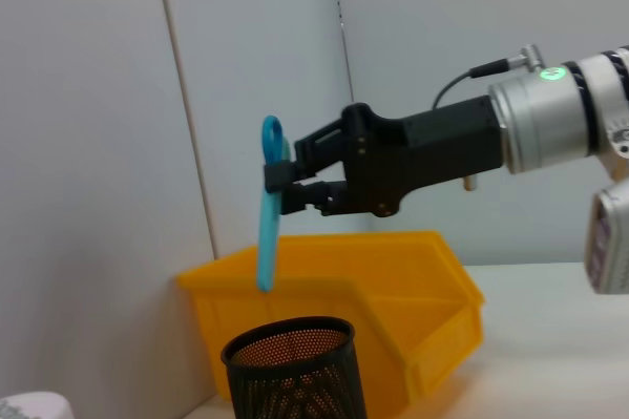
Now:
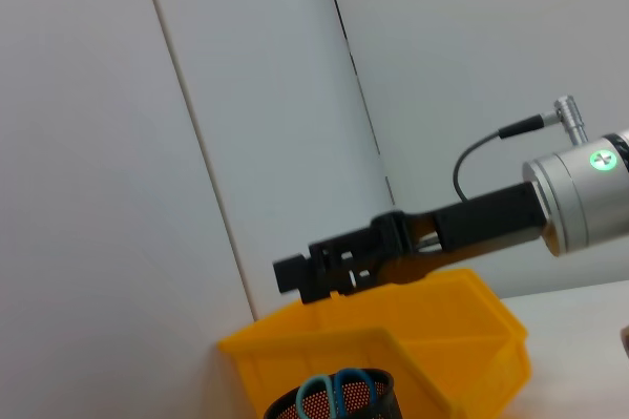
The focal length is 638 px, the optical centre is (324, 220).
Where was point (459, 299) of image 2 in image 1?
[424, 259]
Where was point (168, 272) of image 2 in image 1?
[132, 200]
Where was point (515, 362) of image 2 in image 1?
[471, 326]
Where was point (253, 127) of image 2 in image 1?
[233, 61]
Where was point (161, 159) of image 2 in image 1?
[135, 81]
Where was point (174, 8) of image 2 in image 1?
out of view
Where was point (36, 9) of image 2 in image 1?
out of view
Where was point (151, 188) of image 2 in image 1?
[122, 110]
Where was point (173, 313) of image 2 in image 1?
[134, 242]
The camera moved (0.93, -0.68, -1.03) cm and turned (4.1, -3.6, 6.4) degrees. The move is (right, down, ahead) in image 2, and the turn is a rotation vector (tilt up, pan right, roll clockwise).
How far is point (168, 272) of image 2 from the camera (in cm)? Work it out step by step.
Match in image 1: (132, 200)
Lens distortion: small
Corrected for the turn = (132, 200) rotated by (-4.1, 3.6, -6.4) degrees = (176, 265)
Parallax in x = 176 - 168 = 8 px, too small to triangulate
Depth: about 53.5 cm
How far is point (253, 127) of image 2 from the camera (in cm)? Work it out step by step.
Match in image 1: (233, 61)
Lens distortion: small
Corrected for the turn = (233, 61) rotated by (-4.1, 3.6, -6.4) degrees = (260, 118)
Parallax in y = 118 - 127 = -9 px, too small to triangulate
Depth: about 68.3 cm
